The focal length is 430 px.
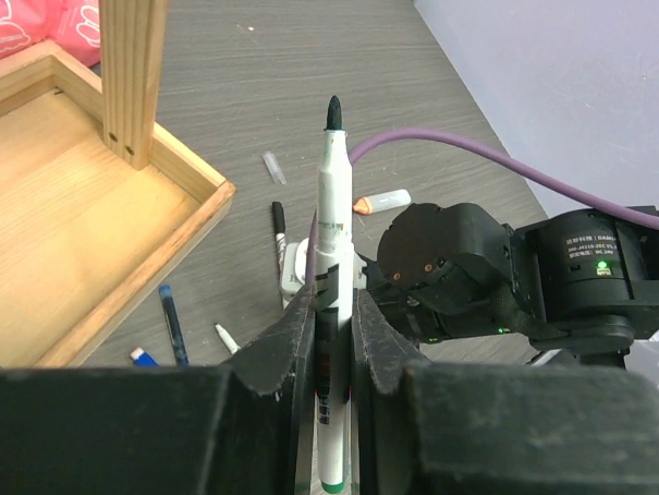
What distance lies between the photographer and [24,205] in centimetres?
39.3

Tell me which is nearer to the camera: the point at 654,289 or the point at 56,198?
the point at 654,289

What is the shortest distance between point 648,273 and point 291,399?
0.261m

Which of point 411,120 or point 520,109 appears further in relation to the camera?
point 520,109

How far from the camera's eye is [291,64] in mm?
626

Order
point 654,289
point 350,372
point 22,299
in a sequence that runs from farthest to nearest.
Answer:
point 22,299
point 654,289
point 350,372

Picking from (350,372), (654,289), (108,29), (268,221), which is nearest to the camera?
(350,372)

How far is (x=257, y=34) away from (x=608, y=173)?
0.605 metres

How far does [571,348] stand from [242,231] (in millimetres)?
342

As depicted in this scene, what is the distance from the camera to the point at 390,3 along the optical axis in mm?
814

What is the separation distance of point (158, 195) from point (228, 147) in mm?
111

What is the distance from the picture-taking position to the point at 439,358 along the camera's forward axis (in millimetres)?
522

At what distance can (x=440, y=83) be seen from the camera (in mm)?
773

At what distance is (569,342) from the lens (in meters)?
0.251

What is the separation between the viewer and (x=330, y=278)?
108mm

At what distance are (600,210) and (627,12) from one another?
21.90 inches

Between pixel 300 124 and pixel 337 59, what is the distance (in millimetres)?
168

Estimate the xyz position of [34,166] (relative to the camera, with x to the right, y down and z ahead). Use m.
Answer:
(-0.283, -0.078, 0.411)

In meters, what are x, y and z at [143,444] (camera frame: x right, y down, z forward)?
(-0.014, 0.014, 0.031)

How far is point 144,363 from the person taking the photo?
37.7 centimetres

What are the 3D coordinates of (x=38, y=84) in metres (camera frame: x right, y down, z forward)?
(-0.291, -0.163, 0.429)

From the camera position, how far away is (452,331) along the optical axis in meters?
0.312

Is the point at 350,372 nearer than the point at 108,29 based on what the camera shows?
Yes
